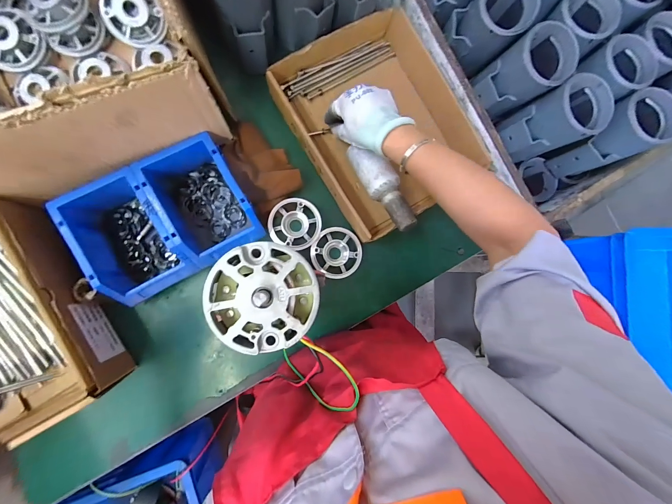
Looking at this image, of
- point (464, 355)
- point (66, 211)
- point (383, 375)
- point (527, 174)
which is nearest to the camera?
point (464, 355)

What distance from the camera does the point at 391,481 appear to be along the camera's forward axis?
200 mm

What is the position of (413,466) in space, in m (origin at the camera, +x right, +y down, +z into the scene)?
(0.055, 0.153, 0.201)

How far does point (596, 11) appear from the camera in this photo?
0.41 m

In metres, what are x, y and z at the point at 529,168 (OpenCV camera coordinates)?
(0.365, -0.159, 0.534)

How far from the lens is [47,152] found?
30.4 cm

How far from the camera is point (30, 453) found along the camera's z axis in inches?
14.64

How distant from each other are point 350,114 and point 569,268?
0.31m

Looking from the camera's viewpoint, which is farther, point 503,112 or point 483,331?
point 503,112

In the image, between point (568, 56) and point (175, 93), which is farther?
point (568, 56)

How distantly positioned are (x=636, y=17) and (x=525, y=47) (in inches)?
8.53

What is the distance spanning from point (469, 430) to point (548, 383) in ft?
0.21

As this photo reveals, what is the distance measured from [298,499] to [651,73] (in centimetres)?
66.6

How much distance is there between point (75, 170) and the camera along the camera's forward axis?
348 millimetres

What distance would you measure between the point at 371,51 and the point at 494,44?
188 millimetres

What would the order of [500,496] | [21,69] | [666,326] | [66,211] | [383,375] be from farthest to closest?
[666,326], [21,69], [66,211], [383,375], [500,496]

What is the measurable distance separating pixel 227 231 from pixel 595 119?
55.4 centimetres

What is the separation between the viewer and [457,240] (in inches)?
19.42

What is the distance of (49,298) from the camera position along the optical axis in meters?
0.33

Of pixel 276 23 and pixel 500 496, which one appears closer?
pixel 500 496

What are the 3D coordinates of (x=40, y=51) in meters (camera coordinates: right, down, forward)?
(-0.410, -0.279, 0.393)

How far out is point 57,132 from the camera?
0.920ft

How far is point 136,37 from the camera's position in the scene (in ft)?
1.33
